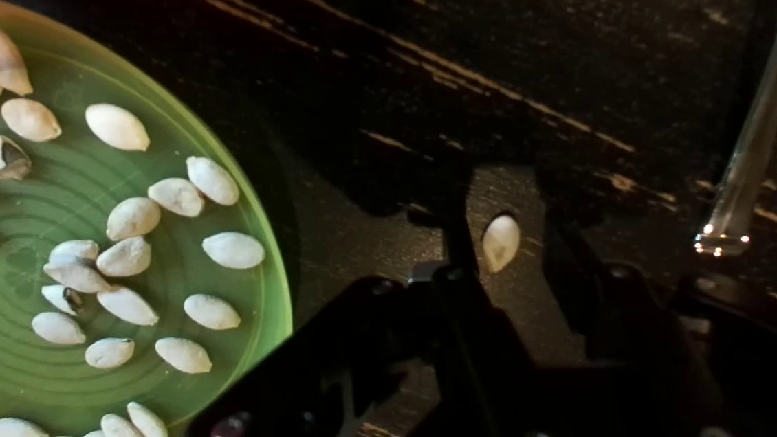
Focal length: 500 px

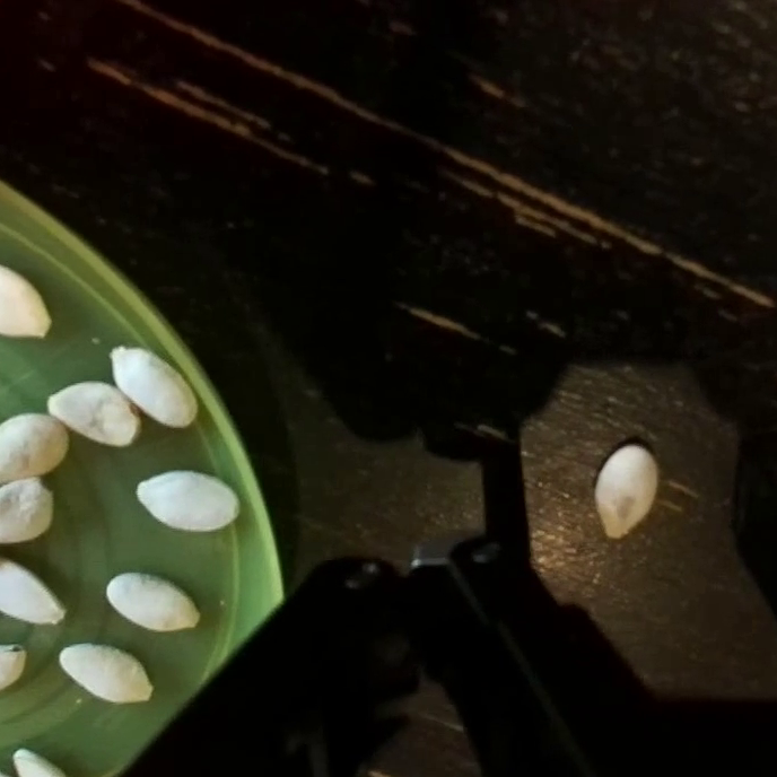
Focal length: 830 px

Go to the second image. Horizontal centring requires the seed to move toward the left.
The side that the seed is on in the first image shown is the left.
